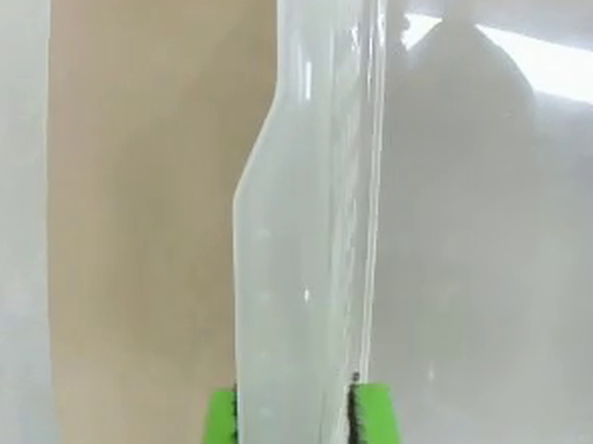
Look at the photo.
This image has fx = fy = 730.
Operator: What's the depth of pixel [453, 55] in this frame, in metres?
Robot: around 0.181 metres
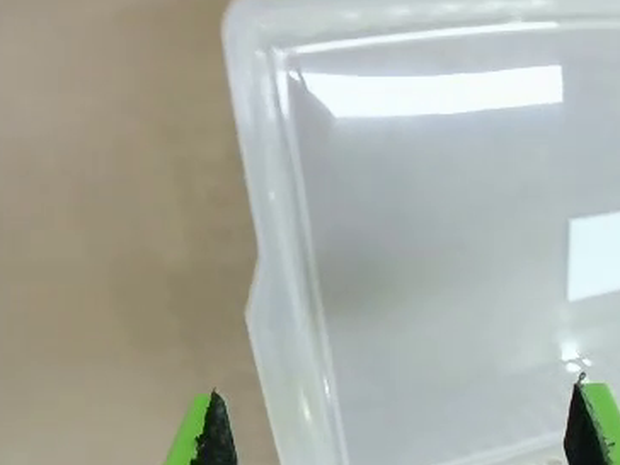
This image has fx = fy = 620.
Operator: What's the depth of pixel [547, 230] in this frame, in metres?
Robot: around 0.230 metres
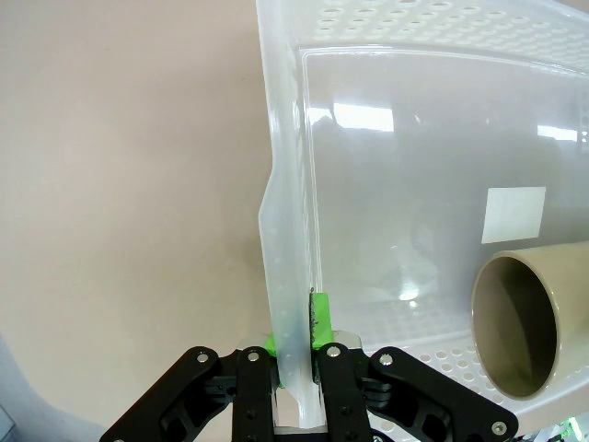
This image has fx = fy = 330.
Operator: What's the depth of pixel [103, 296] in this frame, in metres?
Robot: around 0.249 metres
